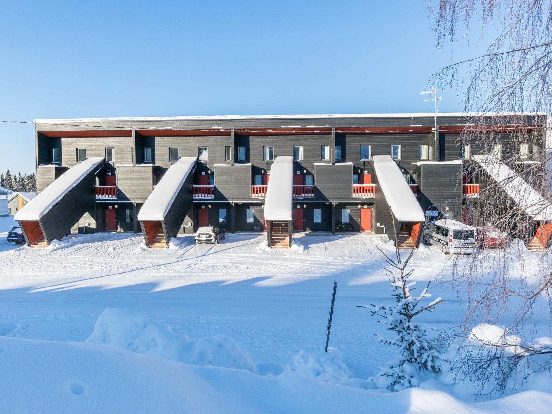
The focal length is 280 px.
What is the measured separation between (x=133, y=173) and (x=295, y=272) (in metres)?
15.1

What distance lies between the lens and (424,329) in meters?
4.22

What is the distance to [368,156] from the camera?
21844mm

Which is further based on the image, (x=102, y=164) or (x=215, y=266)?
(x=102, y=164)

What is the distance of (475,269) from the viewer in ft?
9.77

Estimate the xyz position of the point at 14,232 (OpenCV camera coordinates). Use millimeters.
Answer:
(-17109, 1682, 18250)

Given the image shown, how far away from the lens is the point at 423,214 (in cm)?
1561

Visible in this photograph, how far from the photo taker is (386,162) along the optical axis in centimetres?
1986

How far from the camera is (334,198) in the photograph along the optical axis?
2027cm

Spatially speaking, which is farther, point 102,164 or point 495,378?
point 102,164

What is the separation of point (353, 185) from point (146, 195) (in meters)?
15.2

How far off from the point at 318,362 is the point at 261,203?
16.8m

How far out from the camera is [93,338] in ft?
16.2

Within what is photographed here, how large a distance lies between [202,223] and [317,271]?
12.3 meters

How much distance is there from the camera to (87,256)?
1503 cm

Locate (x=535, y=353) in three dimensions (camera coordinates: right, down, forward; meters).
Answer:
(2.65, 1.50, 2.86)

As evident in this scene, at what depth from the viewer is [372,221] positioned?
21.5 meters

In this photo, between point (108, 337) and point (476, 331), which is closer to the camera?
point (476, 331)

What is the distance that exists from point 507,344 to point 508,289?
569 millimetres

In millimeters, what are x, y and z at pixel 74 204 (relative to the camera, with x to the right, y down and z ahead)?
(-13829, -176, 19172)

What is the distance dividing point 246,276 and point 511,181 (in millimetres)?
10311

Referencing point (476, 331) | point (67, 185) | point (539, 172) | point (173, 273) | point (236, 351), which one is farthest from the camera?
point (67, 185)

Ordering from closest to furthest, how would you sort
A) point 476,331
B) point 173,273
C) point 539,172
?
point 539,172 < point 476,331 < point 173,273
